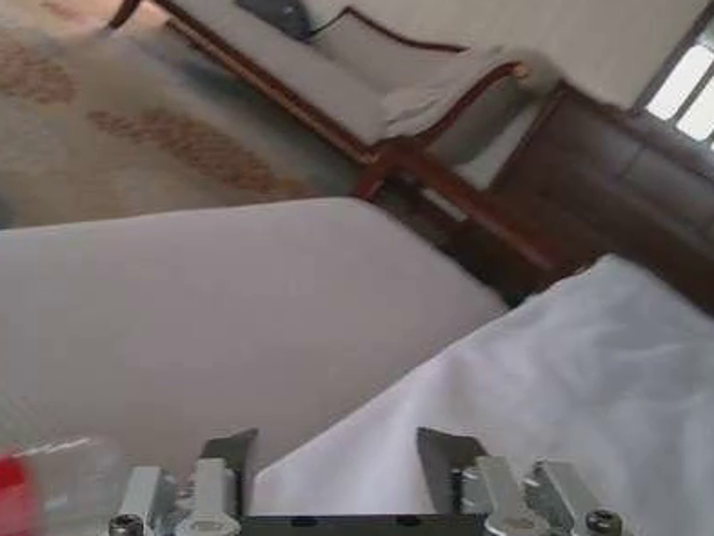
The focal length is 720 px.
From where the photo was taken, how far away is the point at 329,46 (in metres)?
3.58

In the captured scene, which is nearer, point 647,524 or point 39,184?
point 647,524

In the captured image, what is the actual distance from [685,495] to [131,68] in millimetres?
2832

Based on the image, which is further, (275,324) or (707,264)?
(707,264)

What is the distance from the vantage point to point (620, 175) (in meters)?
2.83

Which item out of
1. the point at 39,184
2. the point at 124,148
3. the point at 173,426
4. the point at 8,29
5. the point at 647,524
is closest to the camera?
the point at 647,524

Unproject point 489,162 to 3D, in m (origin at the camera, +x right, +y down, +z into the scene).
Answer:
(0.565, -0.451, 3.151)

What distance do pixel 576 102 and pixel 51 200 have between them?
6.634ft

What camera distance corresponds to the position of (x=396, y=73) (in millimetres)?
3454

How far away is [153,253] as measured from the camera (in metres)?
0.82

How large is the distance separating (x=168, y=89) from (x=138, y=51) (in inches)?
16.18

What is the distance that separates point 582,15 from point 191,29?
1.71m

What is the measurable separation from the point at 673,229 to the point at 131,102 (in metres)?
2.06

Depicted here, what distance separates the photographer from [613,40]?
3191mm

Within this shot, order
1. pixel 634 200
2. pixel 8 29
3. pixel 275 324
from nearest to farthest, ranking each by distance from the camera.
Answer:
pixel 275 324 < pixel 8 29 < pixel 634 200

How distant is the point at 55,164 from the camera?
186.8cm

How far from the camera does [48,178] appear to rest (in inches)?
70.22

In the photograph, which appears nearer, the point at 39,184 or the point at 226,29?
the point at 39,184

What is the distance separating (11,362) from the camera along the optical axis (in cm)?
54.3

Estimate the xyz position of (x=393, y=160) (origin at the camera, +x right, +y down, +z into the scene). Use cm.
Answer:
(7.7, -23.2, 157.8)

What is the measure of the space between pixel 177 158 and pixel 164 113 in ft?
1.35

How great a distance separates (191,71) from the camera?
134.61 inches

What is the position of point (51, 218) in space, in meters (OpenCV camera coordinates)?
(-0.713, -0.115, 1.631)
